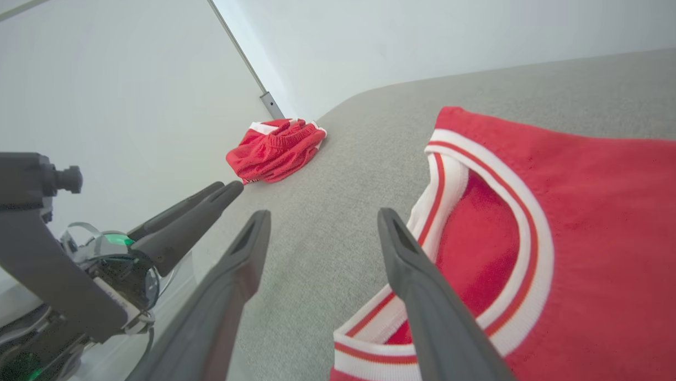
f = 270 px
[request] how much further back is the point at 592,283 compared to the point at 619,370
a) 0.8 inches
b) 3.8 inches
c) 1.7 inches
d) 8.1 inches
[reply] a
[request] how much further back is the point at 316,236 compared to the point at 74,287
a) 13.9 inches
b) 8.5 inches
c) 5.3 inches
[reply] c
[request] how much further back is the point at 325,179 compared to the point at 276,312
a) 4.1 inches
b) 2.3 inches
[reply] a
[request] How far is the point at 109,313 from me, looking through this camera?
a) 1.9 inches
b) 3.9 inches
c) 2.7 inches
d) 5.6 inches
[reply] d
